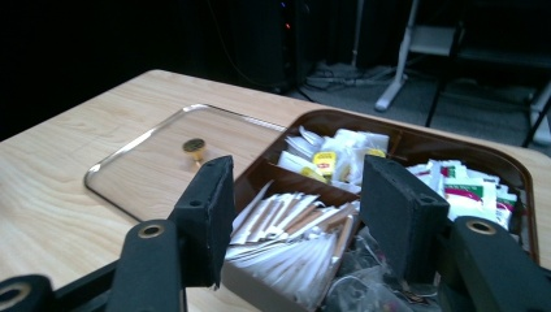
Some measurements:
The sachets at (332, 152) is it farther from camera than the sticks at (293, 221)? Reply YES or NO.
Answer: YES
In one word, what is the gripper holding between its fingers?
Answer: nothing
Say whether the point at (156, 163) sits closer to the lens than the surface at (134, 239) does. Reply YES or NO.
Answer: NO
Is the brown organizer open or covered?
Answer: open
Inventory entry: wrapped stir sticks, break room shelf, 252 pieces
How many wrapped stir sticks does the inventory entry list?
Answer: The entry lists 252 pieces.
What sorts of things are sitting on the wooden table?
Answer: divided brown organizer, packets, wrapped sticks, clear tray
